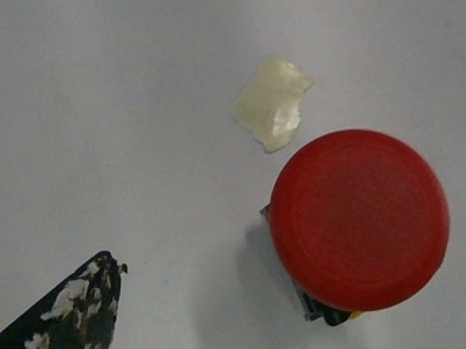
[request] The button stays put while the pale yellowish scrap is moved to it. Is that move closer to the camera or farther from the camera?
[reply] Closer
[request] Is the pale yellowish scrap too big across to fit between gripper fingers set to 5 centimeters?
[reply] Nope
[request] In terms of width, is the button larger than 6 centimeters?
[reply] Nope
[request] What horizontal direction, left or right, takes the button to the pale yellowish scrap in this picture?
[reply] Left
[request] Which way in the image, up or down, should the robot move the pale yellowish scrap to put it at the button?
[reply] Down
